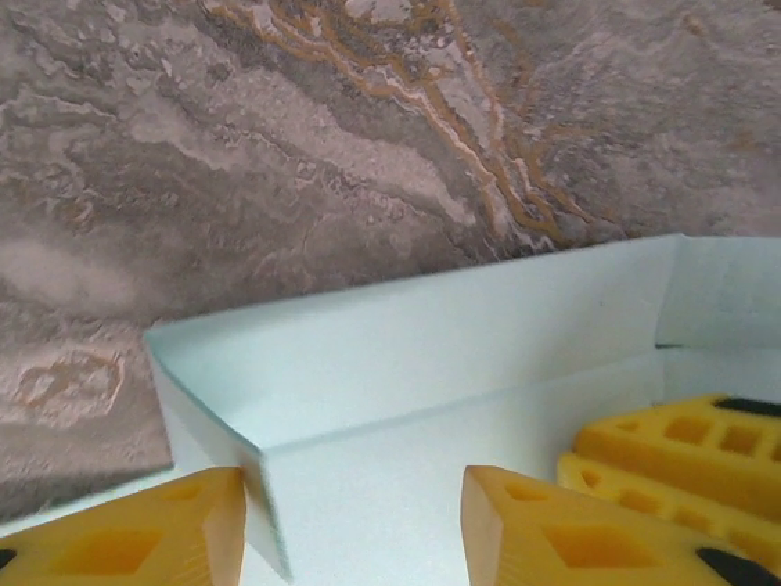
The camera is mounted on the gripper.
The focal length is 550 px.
**Question:** Does the TCP fall short of the paper box at pixel (355,401) after 8 centimeters along its heading? Yes or no?
**Answer:** No.

